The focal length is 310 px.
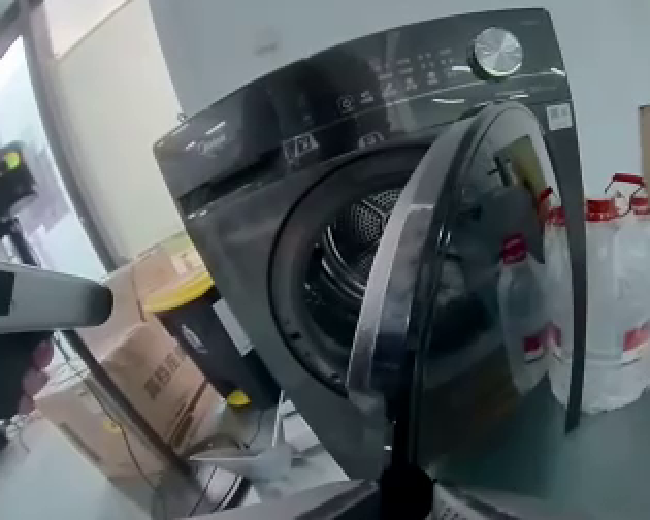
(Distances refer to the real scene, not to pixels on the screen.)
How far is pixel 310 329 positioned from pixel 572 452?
671mm

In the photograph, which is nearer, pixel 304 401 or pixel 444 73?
pixel 444 73

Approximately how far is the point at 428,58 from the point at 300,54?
2.979 ft

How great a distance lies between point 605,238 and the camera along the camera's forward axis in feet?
1.547

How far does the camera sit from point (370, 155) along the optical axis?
1.352 feet

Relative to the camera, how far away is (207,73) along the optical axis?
116.8cm

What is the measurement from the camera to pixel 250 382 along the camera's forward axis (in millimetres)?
1214

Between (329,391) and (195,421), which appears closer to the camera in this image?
(329,391)

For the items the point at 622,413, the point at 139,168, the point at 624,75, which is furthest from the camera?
the point at 139,168

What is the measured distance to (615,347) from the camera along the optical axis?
0.476m

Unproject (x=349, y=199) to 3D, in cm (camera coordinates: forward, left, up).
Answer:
(44.5, -3.3, 8.6)

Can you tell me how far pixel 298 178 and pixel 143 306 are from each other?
1.238m

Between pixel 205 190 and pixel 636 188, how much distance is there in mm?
813

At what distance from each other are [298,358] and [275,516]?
1.690 ft

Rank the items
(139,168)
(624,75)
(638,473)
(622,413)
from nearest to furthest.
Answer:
(638,473) < (622,413) < (624,75) < (139,168)

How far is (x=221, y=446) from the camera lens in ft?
3.789

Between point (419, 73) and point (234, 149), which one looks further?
point (234, 149)

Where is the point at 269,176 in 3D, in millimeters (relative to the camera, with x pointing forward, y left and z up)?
(452, 79, 117)

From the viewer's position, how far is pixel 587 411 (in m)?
0.544

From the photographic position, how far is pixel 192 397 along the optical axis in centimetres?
137.3

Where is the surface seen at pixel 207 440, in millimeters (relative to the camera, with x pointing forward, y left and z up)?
(1223, 545, -748)

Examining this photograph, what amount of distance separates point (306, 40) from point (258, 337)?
1.063 meters

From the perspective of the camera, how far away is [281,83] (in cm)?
41.2
